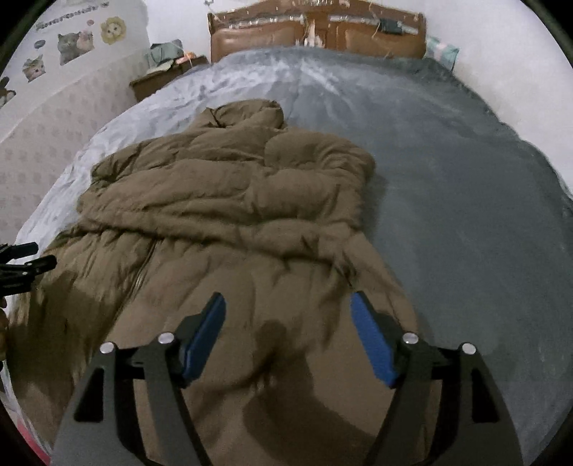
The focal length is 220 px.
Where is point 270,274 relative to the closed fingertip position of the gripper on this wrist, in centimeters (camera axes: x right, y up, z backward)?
(-1.5, 0.6, -4.3)

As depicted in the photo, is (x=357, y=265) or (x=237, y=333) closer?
(x=237, y=333)

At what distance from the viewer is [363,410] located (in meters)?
0.09

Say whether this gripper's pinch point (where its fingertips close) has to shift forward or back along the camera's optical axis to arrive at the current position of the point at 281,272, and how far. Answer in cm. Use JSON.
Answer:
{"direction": "forward", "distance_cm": 4.5}

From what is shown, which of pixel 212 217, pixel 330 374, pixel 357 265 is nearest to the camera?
pixel 330 374

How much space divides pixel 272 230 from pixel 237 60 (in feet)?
4.46

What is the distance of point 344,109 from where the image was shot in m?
0.46

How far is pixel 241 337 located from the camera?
0.13 meters

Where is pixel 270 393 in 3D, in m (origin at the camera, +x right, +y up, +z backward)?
(-0.011, -0.095, -0.108)

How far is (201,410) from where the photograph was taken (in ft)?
0.31

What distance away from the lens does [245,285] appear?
6.35 inches

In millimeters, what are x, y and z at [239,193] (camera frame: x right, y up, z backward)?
(-47, 41, -206)

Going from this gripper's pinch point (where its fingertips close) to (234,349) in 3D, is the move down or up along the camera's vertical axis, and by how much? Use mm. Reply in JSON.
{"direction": "down", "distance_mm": 34}

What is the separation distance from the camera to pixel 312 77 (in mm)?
678

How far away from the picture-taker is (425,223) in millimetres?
241

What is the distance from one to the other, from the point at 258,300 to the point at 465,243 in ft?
0.84

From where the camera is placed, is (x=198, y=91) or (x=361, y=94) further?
(x=198, y=91)

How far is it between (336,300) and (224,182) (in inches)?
5.91

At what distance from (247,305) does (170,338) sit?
0.08m

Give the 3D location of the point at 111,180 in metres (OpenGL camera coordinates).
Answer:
(-0.280, 0.088, -0.259)

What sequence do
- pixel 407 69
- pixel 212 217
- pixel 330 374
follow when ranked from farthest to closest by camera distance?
pixel 407 69 → pixel 212 217 → pixel 330 374

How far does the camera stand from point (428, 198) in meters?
0.27

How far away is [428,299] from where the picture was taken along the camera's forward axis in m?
0.18

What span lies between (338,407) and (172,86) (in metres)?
1.34

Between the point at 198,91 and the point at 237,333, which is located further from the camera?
the point at 198,91

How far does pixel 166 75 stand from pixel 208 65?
17.00 inches

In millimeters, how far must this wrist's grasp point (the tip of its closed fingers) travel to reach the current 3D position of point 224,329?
49
